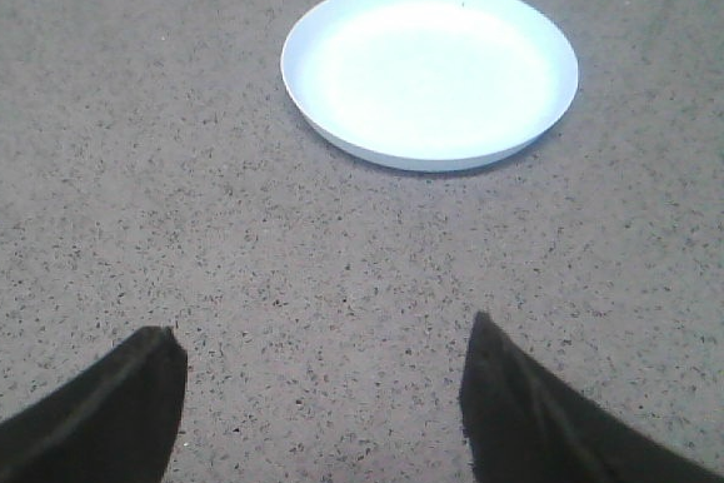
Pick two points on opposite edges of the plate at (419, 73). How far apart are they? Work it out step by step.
Actual size: about 18.0 cm
Edges: (283, 75), (578, 75)
Apparent size = 578 - 283 = 295 px
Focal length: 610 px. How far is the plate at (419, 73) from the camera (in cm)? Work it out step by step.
Distance = focal length * actual size / apparent size = 610 * 18.0 / 295 = 37.2 cm
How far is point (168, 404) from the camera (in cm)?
10.7
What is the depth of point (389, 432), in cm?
25.9
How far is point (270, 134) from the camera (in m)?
0.379
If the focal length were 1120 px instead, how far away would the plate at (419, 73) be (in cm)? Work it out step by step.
Distance = focal length * actual size / apparent size = 1120 * 18.0 / 295 = 68.3 cm
